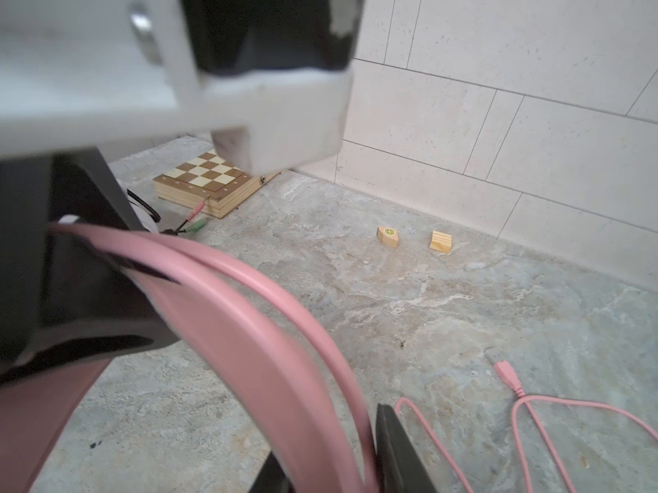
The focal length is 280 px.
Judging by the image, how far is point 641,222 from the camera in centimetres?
39.6

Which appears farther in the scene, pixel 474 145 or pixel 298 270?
pixel 474 145

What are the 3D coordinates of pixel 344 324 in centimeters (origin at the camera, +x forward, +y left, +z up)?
(31.2, -1.8, -8.5)

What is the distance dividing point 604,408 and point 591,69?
0.377 metres

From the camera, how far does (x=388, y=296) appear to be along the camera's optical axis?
349 mm

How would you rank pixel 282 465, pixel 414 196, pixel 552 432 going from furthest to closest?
1. pixel 414 196
2. pixel 552 432
3. pixel 282 465

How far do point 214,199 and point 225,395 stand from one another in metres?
0.272

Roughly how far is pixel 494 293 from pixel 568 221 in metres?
0.202

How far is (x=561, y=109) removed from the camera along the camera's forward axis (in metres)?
0.382

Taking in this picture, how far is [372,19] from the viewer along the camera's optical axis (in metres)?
0.437

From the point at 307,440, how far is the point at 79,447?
0.847ft

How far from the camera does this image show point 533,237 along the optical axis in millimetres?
473

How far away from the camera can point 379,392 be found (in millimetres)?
256

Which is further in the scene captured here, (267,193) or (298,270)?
(267,193)

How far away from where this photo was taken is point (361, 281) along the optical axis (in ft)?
1.198

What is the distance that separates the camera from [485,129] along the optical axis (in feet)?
1.426

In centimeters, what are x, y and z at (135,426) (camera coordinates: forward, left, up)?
(22.4, 15.7, -13.7)
